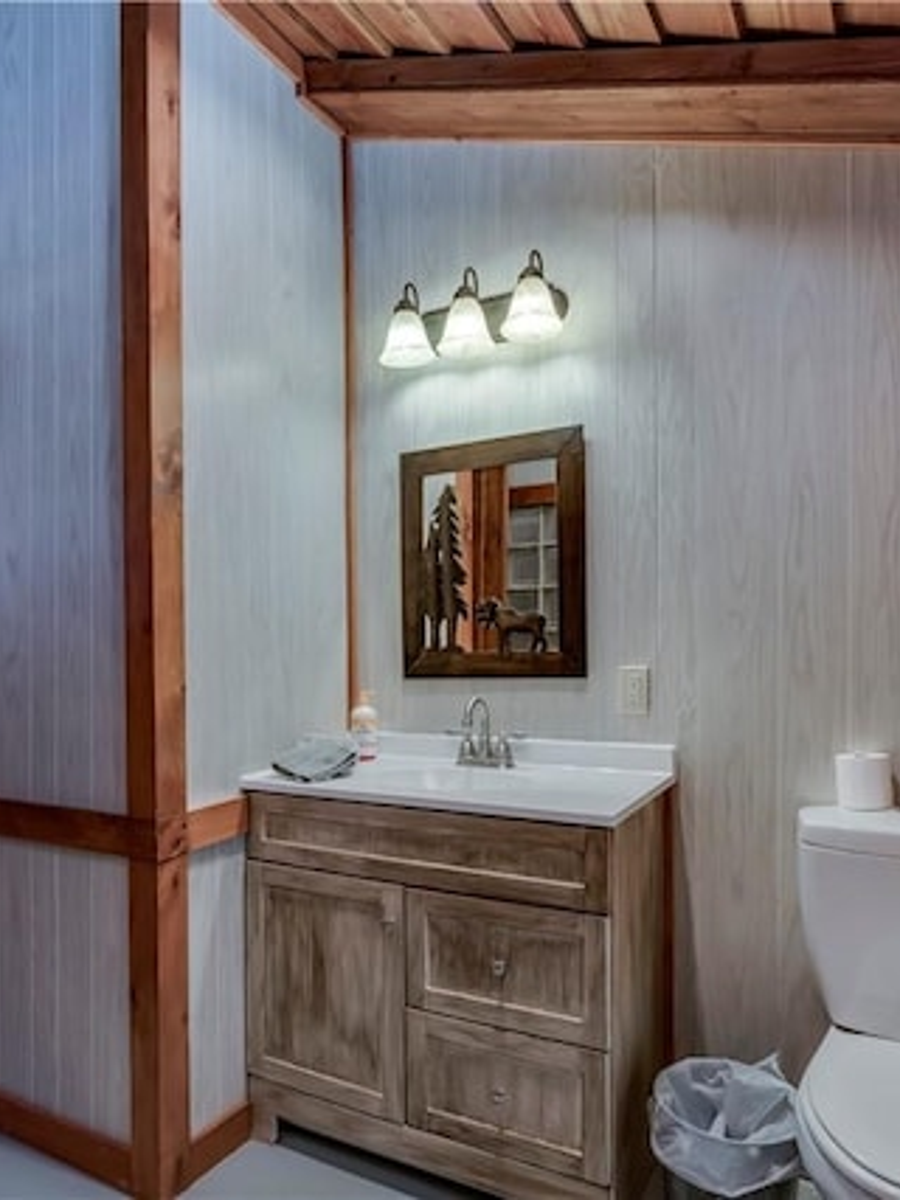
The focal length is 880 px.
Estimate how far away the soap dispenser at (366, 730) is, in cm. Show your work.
Opposite edges: (364, 690), (364, 761)
Actual span ≈ 21.4 cm
Apparent span = 761 - 690 = 71 px
Distance from the camera = focal length * actual span / apparent span = 880 * 21.4 / 71 = 265.2 cm
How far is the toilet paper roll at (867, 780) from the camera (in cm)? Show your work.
Opposite edges: (864, 750), (864, 811)
Actual span ≈ 13.8 cm
Apparent span = 811 - 750 = 61 px
Distance from the camera = focal length * actual span / apparent span = 880 * 13.8 / 61 = 199.1 cm
